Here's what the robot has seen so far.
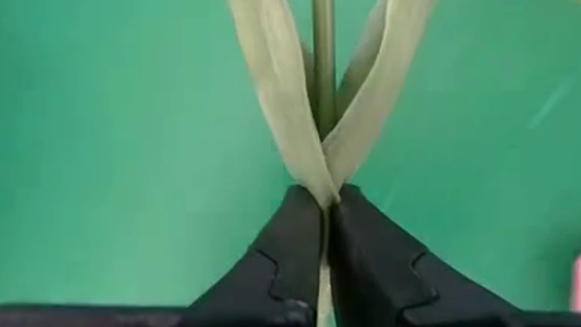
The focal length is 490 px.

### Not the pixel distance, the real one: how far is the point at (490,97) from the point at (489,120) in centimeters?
1.1

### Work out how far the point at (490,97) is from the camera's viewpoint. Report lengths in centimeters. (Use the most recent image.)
23.3

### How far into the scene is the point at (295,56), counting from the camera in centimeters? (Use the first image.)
10.1

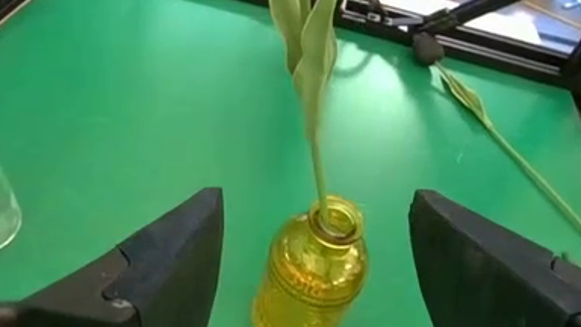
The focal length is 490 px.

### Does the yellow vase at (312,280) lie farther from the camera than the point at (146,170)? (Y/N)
N

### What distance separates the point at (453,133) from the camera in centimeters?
57.7

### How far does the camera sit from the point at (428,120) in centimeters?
58.5

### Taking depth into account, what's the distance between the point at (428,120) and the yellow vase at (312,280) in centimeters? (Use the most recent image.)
34.9

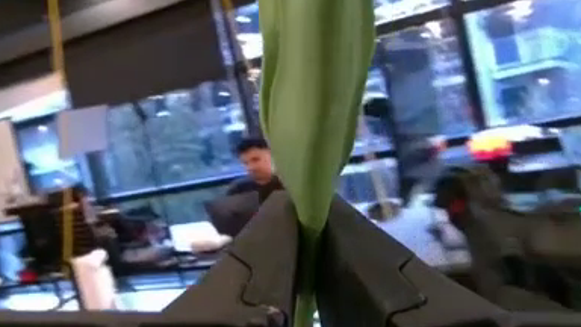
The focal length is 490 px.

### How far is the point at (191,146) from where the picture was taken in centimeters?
370.3

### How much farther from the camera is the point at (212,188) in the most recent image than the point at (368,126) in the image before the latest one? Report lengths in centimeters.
314.2

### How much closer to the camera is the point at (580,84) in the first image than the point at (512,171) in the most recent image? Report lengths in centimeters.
199.9

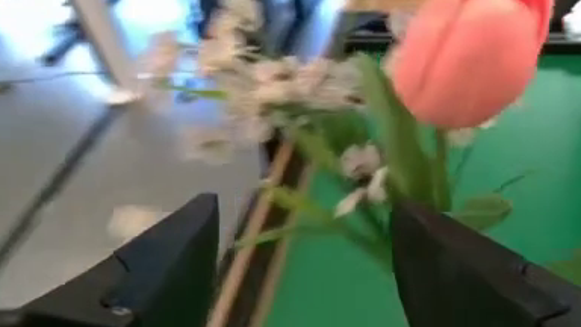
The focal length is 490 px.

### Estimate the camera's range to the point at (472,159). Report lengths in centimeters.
51.2

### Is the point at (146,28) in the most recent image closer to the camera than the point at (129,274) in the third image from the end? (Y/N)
N

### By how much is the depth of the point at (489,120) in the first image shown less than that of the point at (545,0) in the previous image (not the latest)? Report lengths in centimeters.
276.0

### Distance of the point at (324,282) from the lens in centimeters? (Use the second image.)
29.3

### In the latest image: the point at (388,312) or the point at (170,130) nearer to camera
point at (388,312)

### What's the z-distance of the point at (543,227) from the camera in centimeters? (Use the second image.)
50.5

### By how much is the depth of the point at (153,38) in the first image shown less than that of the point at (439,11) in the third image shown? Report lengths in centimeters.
291.3

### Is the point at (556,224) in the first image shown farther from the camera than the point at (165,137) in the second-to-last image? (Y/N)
N

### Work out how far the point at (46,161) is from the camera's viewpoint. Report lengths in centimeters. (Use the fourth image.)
209.1

